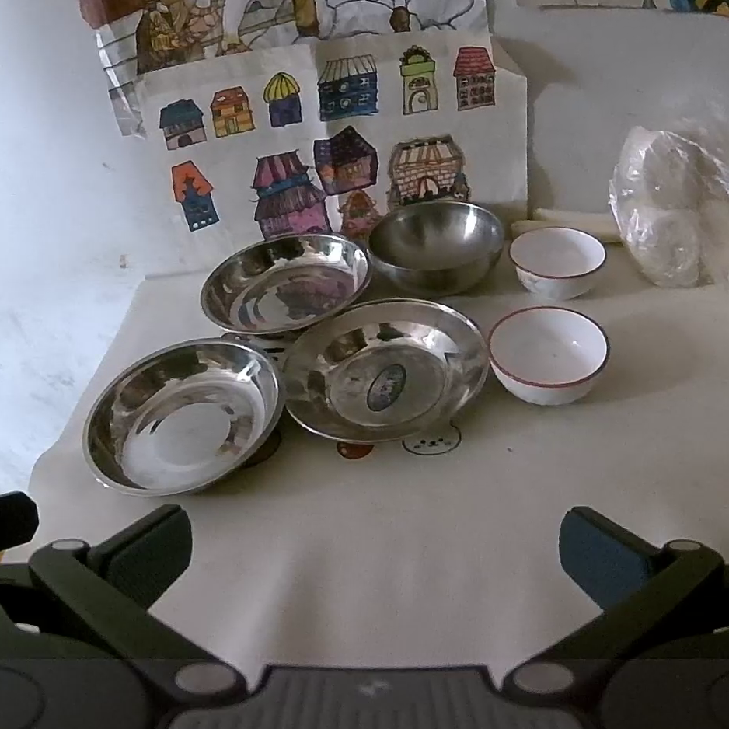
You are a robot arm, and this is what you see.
Query: Estimate the deep steel bowl at x=437, y=244's real width, not how big it looks in the image.
Result: 12.5 centimetres
